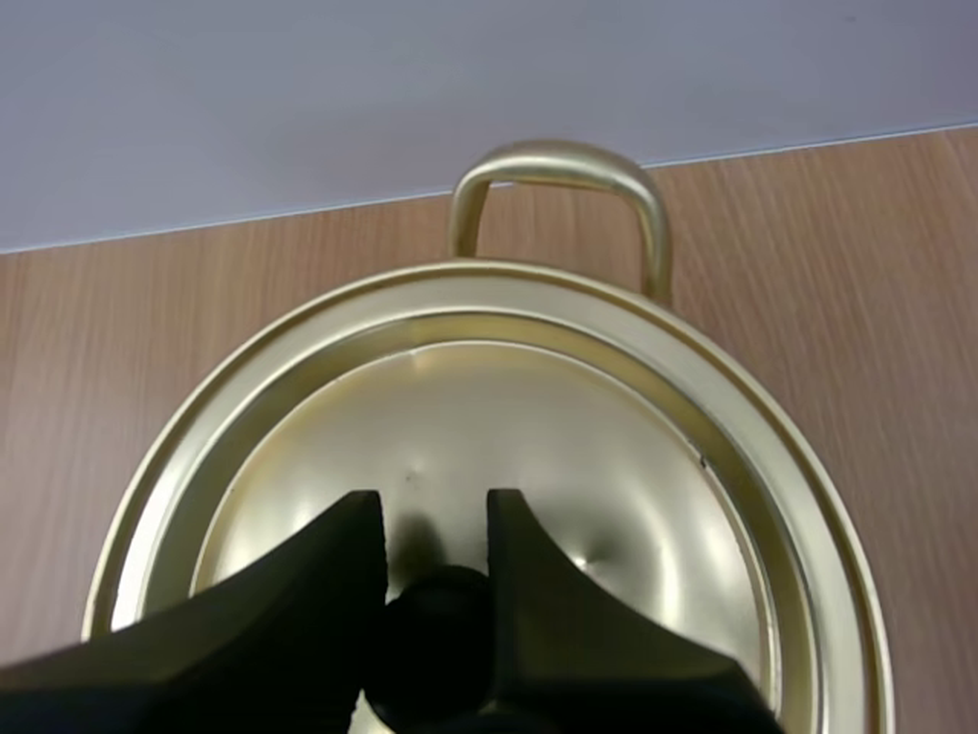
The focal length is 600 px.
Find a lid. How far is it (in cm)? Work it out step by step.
Location: (433, 386)
Edge pixels: (164, 430), (850, 525)
Apparent span = sqrt((850 - 164)^2 + (525 - 430)^2) = 693 px
Actual span: about 15.3 cm
Depth = focal length * actual span / apparent span = 600 * 15.3 / 693 = 13.2 cm
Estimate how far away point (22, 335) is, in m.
0.248
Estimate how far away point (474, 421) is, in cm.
13.9
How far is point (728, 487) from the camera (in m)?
0.124
